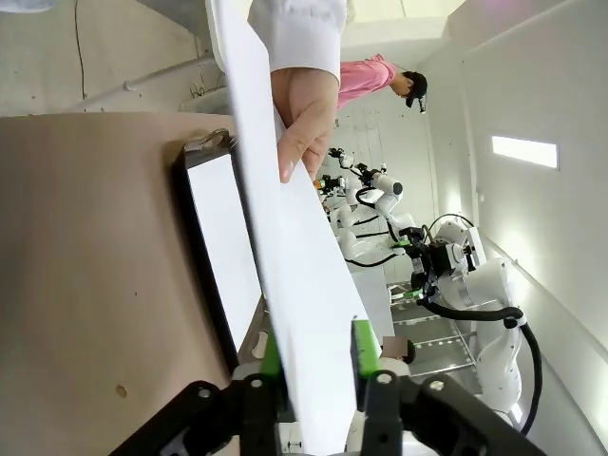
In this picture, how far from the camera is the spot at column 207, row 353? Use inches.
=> I'd estimate 18 in.
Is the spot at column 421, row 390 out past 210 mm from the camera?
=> No
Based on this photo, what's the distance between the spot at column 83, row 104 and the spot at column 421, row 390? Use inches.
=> I'd say 63 in.
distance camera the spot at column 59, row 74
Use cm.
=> Roughly 104 cm.
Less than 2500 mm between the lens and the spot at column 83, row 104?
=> Yes
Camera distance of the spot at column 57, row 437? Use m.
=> The camera is 0.17 m from the spot at column 57, row 437.
